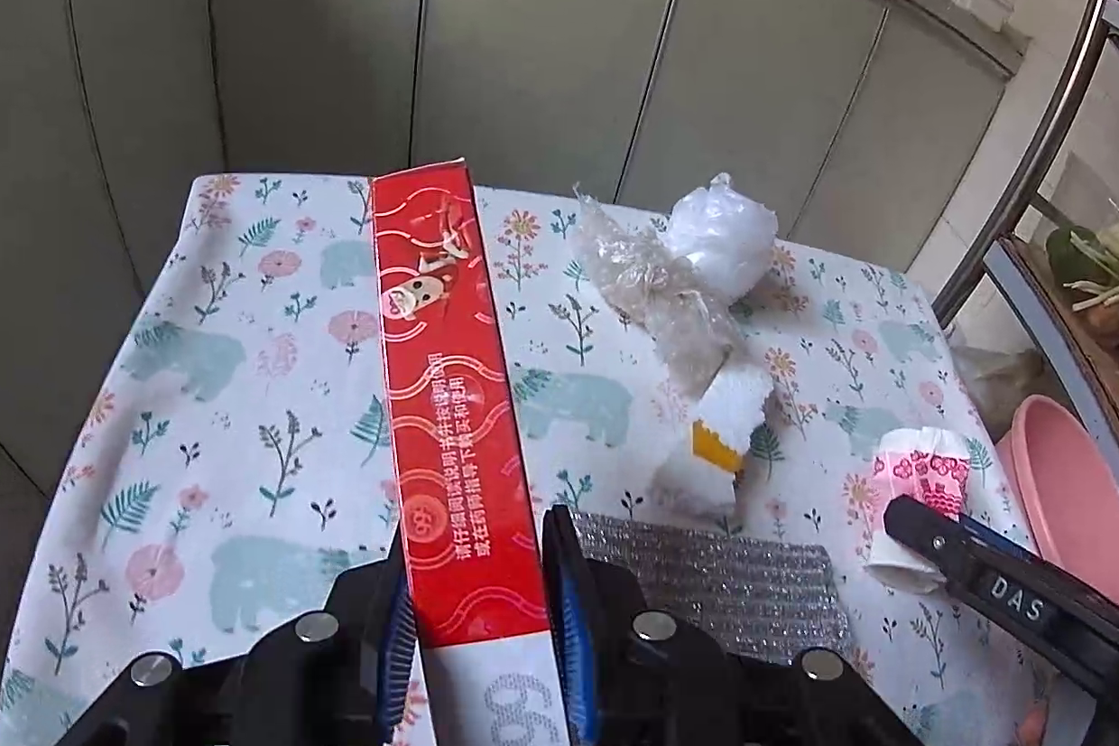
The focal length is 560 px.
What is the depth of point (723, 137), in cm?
88.7
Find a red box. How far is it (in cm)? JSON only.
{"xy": [457, 404], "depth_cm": 10.6}
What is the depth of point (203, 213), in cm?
27.5
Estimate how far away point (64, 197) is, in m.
0.515
